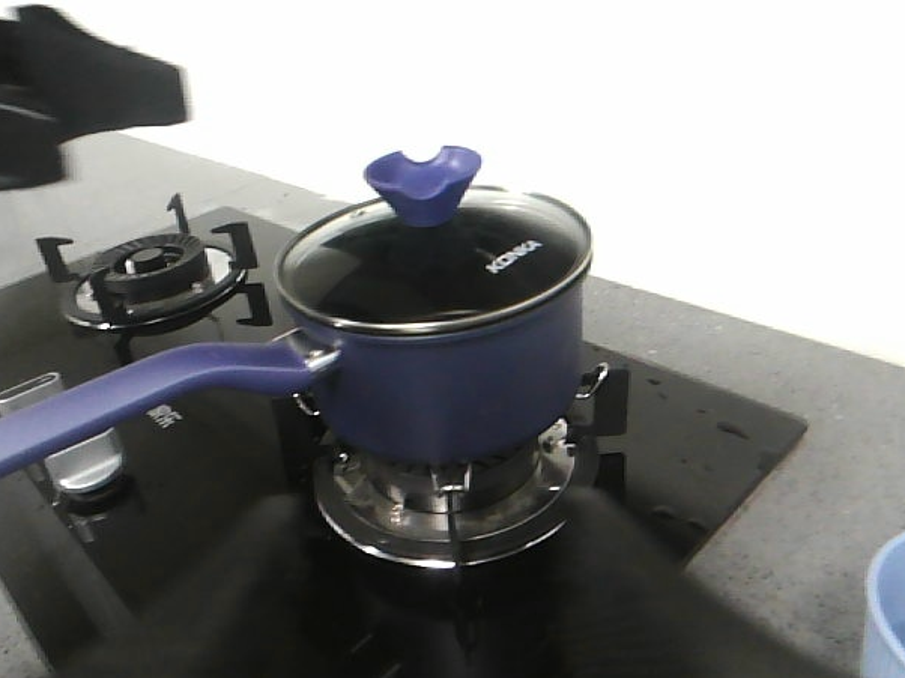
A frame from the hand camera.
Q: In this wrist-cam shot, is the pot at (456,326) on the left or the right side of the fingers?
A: right
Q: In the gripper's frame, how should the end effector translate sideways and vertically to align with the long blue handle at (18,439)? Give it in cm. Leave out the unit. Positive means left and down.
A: [+14.8, +5.4]
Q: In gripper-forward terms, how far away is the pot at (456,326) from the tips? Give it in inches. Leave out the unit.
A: 8.4
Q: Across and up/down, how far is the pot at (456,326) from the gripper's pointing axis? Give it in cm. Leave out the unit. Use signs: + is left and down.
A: [-1.2, +3.7]
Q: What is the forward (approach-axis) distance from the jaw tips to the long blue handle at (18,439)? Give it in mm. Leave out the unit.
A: 141
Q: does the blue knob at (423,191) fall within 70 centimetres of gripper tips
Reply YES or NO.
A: YES.
